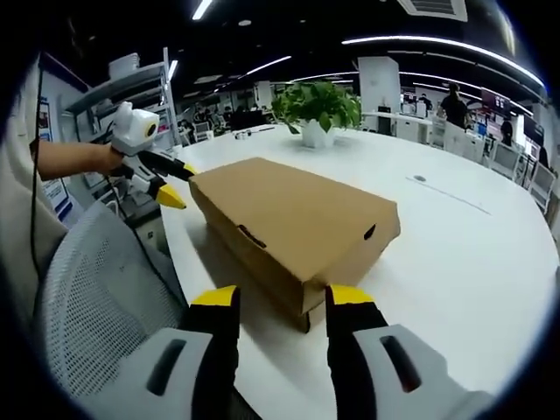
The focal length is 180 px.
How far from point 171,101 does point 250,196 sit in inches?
86.33

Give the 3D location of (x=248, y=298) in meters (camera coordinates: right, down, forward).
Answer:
(-0.041, 0.114, 0.206)

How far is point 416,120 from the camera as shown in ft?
7.151

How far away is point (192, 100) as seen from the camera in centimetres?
534.6

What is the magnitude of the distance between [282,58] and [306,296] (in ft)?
20.393

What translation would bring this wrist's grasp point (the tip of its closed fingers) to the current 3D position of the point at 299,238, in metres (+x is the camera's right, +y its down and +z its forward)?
(0.002, -0.033, 0.003)

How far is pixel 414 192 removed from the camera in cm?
36.6

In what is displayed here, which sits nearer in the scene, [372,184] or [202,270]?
[202,270]

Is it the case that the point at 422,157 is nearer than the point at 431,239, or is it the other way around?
the point at 431,239

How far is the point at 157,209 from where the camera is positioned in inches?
79.43

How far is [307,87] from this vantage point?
1.895ft

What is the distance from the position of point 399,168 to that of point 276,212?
52.1cm

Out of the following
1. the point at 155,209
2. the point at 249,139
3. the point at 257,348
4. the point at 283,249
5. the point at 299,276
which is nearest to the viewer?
the point at 299,276

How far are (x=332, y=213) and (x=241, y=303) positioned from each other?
153mm

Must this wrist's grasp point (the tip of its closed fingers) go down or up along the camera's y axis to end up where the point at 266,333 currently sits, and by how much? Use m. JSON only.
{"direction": "down", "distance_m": 0.082}

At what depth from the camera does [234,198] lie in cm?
18.9

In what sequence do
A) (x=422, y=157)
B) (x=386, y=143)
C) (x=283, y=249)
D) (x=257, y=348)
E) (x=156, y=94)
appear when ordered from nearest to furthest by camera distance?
(x=283, y=249), (x=257, y=348), (x=422, y=157), (x=386, y=143), (x=156, y=94)

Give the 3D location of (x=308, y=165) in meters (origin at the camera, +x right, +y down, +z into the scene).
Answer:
(0.086, -0.130, 0.571)

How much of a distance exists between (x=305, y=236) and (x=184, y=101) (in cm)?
732.2

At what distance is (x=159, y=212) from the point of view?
205.3 cm

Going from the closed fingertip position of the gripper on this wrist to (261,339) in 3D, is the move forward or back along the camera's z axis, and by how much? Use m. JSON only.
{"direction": "forward", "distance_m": 0.031}

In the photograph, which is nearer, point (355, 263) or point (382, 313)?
point (355, 263)

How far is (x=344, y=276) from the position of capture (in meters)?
0.123

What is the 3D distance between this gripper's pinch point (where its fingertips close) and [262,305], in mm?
99

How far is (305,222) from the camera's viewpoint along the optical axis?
14.5 centimetres

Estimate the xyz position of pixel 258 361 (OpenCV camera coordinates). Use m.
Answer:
(-0.023, 0.156, 0.136)

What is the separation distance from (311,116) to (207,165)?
47.1 centimetres
